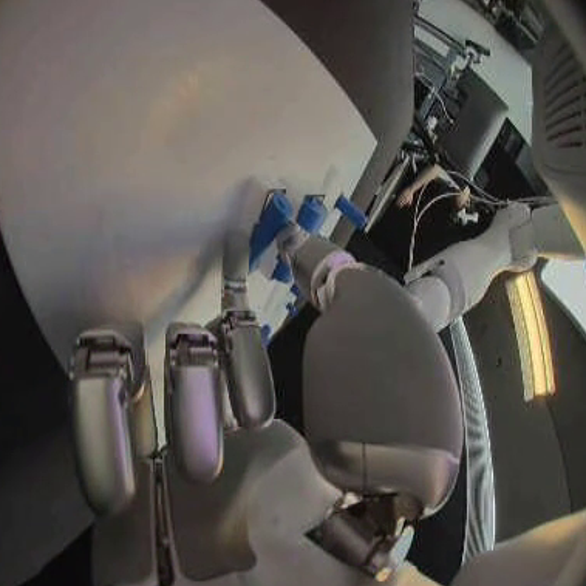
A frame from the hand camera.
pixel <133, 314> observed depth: 0.085m.
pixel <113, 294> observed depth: 0.069m.
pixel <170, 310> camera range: 0.110m.
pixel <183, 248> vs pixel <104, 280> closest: Pixel <104, 280>.
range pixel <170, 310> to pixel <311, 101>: 0.134m.
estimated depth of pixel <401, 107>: 0.296m.
